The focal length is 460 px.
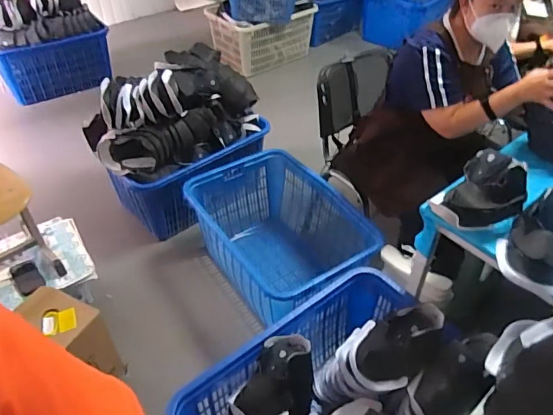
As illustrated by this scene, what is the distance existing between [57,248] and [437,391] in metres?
1.492

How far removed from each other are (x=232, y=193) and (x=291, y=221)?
0.306m

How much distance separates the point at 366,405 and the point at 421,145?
0.913 meters

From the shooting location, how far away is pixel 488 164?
1188 mm

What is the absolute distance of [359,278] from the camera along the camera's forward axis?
5.042 feet

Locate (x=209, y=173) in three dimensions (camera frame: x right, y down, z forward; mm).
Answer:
(-286, -147, 2019)

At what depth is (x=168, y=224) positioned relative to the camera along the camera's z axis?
7.273ft

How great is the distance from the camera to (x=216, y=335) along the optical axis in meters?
1.941

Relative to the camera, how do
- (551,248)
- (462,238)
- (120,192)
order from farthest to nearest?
(120,192) > (462,238) > (551,248)

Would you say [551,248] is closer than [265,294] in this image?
Yes

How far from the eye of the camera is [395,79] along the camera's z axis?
5.394 ft

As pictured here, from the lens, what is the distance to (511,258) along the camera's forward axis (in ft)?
3.653

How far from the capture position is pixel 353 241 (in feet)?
6.453

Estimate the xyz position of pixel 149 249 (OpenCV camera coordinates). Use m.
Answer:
(-0.602, 0.199, 2.222)

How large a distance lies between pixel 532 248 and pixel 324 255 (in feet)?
3.658

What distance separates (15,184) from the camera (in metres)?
1.601

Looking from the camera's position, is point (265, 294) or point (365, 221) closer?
point (265, 294)

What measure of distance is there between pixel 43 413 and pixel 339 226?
1829 mm

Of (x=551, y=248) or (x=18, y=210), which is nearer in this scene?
(x=551, y=248)

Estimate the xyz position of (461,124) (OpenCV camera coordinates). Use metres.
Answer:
(0.596, -0.267, 1.477)

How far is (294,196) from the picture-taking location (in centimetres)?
212.6

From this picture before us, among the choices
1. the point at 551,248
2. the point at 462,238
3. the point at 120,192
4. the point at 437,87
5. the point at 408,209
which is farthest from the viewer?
the point at 120,192

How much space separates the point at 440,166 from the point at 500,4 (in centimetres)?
55.6
